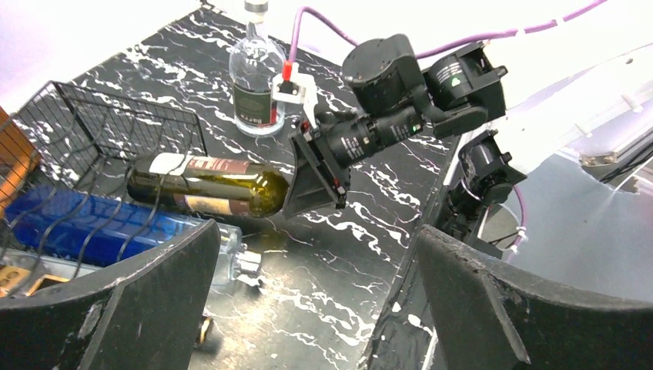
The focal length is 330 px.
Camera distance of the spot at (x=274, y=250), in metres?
around 0.492 metres
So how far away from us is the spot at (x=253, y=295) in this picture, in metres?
around 0.450 metres
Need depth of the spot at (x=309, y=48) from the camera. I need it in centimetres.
around 83.8 centimetres
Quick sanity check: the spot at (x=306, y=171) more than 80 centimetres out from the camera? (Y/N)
N
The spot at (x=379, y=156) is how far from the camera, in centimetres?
around 62.7 centimetres
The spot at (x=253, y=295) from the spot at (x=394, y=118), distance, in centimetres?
around 29.3 centimetres
